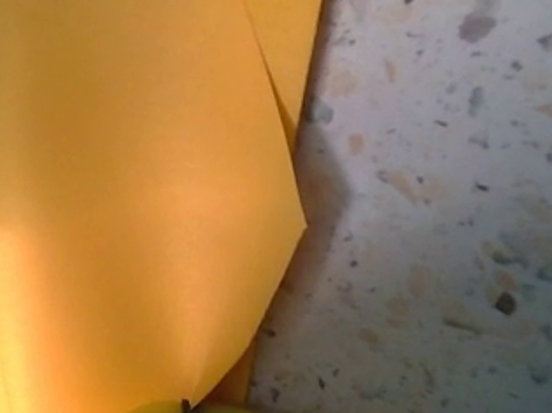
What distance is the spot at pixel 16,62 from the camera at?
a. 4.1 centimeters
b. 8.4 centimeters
b.
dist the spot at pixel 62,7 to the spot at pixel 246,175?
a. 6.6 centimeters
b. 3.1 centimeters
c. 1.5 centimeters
b.
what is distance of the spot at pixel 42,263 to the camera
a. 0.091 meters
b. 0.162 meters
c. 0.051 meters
a.
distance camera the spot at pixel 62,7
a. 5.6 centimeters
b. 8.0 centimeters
b.
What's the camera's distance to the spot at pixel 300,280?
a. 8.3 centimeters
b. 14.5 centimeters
a.
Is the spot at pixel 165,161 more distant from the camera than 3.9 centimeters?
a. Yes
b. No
a.
